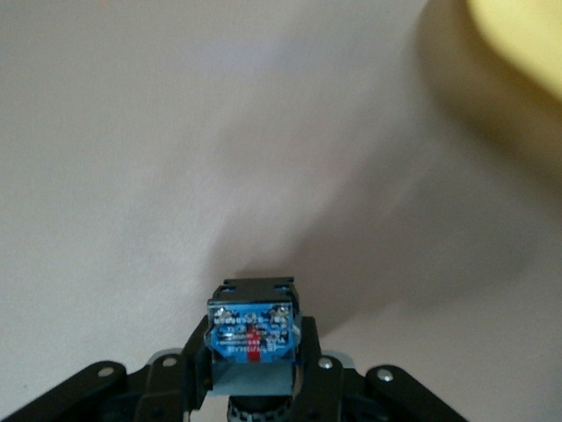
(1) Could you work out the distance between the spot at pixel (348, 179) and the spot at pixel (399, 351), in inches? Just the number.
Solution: 3.5
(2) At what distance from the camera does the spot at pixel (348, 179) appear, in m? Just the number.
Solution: 0.157
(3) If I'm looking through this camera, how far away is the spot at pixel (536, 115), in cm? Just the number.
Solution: 14.6
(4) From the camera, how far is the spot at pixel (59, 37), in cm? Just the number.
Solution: 15.5
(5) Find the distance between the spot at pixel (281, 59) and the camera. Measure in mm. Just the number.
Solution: 151
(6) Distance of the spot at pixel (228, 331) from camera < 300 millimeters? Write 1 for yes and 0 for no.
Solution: 1
